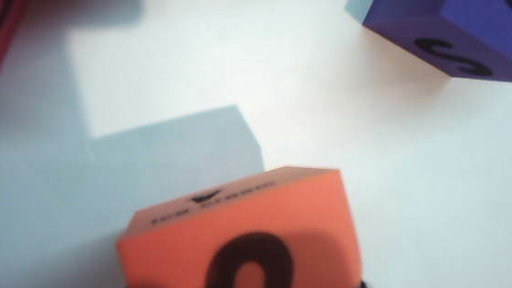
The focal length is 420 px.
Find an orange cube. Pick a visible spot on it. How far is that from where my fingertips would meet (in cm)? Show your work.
Where the fingertips would meet: pixel (251, 286), depth ≈ 9.5 cm
Orange cube: pixel (253, 258), depth ≈ 8.7 cm
Ahead = object depth - fingertip depth = 8.7 - 9.5 = -0.8 cm
Right of the fingertips ≈ 0.1 cm
Down from the fingertips ≈ -0.9 cm
Distance = sqrt(ahead^2 + right^2 + down^2) = sqrt((-0.8)^2 + 0.1^2 + (-0.9)^2) = 1.2 cm
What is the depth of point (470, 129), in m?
0.191
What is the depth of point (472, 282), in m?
0.205
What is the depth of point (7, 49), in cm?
13.4
